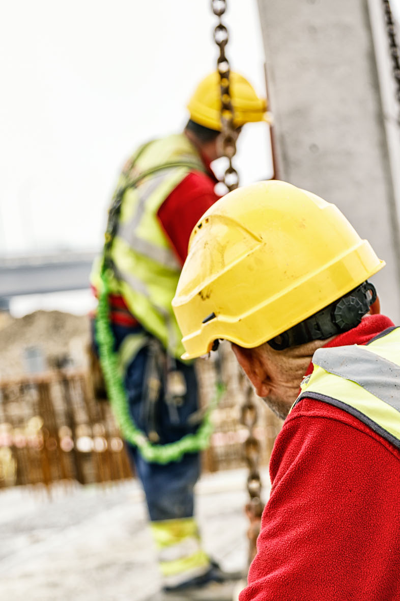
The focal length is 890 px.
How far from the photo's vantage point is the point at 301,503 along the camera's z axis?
135cm

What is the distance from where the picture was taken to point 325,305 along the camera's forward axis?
1790 millimetres

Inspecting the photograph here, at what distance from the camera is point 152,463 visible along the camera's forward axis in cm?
420

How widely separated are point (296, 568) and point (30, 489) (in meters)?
9.27

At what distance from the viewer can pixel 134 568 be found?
17.3ft

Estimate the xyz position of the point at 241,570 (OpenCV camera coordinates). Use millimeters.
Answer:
(216, 1416, 4574)

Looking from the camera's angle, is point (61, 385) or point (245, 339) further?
point (61, 385)

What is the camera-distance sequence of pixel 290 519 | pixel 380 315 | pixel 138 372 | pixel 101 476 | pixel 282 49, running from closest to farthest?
1. pixel 290 519
2. pixel 380 315
3. pixel 282 49
4. pixel 138 372
5. pixel 101 476

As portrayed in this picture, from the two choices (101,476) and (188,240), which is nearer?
(188,240)

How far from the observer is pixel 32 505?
834 cm

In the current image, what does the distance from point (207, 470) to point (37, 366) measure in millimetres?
20472

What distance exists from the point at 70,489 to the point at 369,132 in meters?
7.13

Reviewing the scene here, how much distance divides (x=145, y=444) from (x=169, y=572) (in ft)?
2.02

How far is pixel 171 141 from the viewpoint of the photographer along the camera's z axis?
163 inches

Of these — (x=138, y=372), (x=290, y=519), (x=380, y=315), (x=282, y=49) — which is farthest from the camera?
(x=138, y=372)

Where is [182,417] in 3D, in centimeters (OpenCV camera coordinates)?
(-8, 56, 421)

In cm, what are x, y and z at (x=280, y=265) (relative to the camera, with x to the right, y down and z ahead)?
(16, -7, 179)

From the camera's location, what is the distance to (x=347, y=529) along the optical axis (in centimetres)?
131

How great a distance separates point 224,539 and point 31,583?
1.28 meters

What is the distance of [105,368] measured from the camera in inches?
173

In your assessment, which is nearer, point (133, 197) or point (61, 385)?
point (133, 197)

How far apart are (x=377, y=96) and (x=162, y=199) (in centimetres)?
100

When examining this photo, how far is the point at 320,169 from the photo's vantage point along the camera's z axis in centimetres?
362
